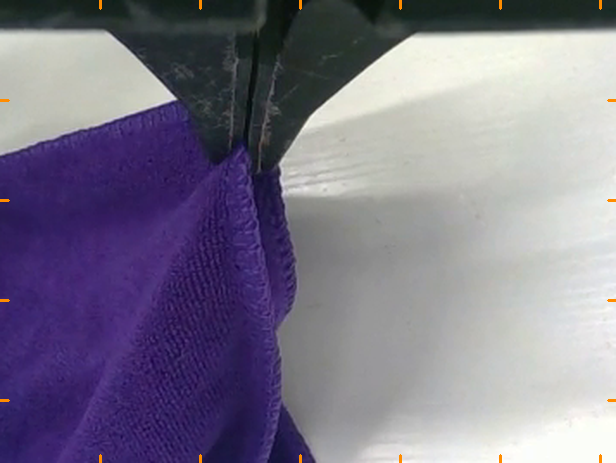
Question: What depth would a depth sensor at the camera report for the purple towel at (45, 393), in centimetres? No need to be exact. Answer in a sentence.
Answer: Seen from the camera, the purple towel at (45, 393) lies at a depth of 23 cm.

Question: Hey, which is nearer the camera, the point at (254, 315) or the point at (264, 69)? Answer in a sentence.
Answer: Weighing the point at (254, 315) against the point at (264, 69) for camera distance, the nearer is the point at (264, 69).

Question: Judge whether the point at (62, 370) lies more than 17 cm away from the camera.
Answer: yes

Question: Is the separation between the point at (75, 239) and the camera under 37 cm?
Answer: yes

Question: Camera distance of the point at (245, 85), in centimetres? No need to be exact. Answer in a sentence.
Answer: Measured from the camera, the point at (245, 85) is 10 cm away.

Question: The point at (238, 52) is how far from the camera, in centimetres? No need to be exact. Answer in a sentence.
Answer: The distance between the lens and the point at (238, 52) is 8 cm.

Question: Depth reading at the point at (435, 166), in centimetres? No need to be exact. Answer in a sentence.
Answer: The point at (435, 166) sits 24 cm from the camera.

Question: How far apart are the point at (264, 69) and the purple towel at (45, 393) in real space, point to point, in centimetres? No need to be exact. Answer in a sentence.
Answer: The straight-line distance between the point at (264, 69) and the purple towel at (45, 393) is 18 cm.

